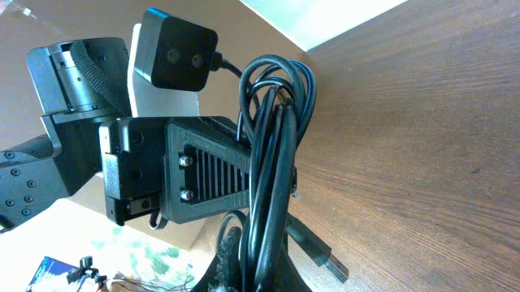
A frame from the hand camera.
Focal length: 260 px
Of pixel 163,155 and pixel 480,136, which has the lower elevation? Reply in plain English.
Pixel 480,136 is lower.
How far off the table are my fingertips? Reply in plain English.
The drop is 0.222 m.
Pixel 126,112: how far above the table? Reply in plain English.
It's 0.303 m up.
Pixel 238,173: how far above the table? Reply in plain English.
Its height is 0.224 m.
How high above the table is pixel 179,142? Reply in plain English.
It's 0.258 m up.
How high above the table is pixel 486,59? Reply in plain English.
It's 0.000 m up.
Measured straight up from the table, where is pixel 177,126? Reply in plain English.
Its height is 0.264 m.
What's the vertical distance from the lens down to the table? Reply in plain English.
The camera is at 0.269 m.
